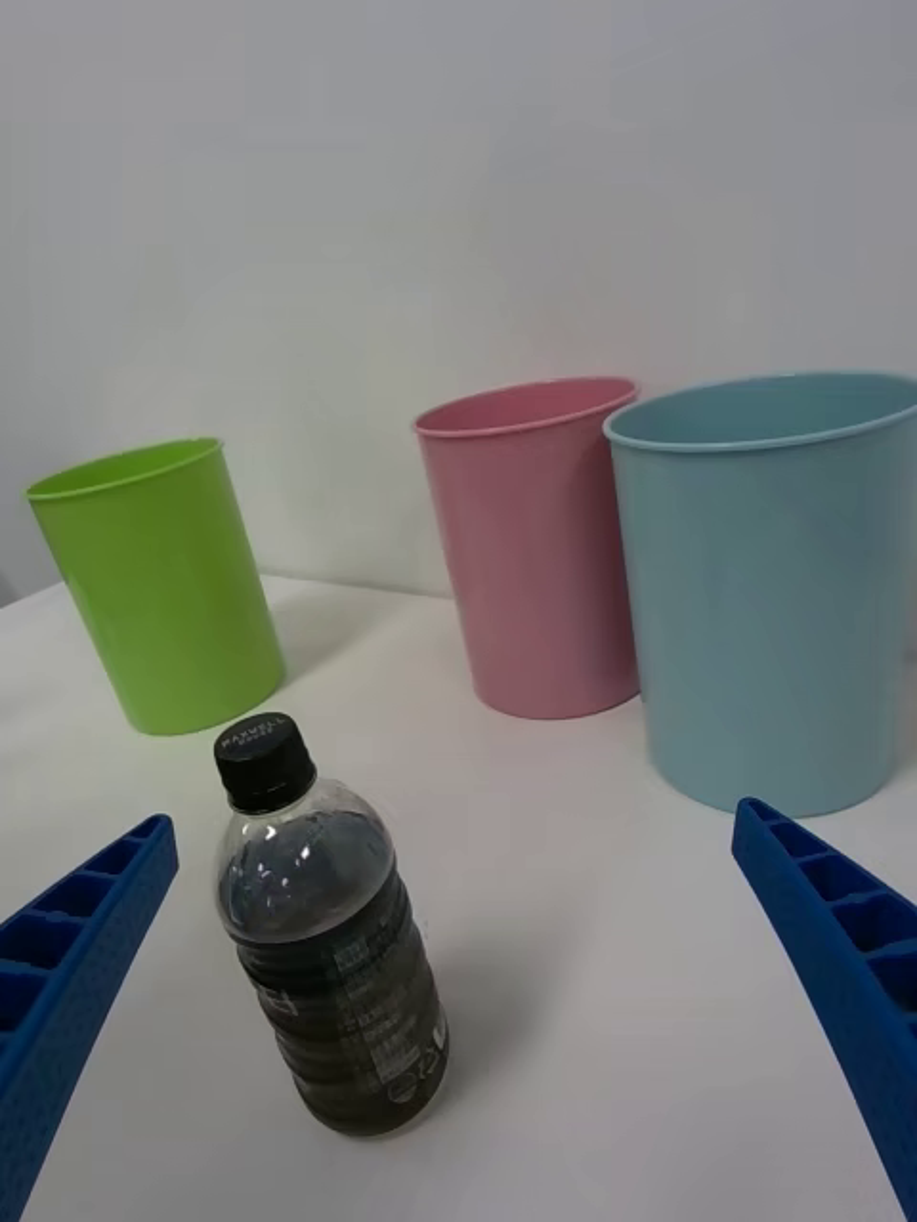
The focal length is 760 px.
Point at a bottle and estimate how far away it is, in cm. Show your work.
Location: (314, 898)
Opposite edges: (238, 951), (405, 895)
Span in the image = √((405 - 238)² + (951 - 895)²) = 176 px
True span ≈ 6.4 cm
Distance from the camera = focal length · true span / span in the image = 760 · 6.4 / 176 = 27.6 cm
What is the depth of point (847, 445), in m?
0.334
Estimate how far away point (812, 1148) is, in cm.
27.6
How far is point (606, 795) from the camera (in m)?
0.475
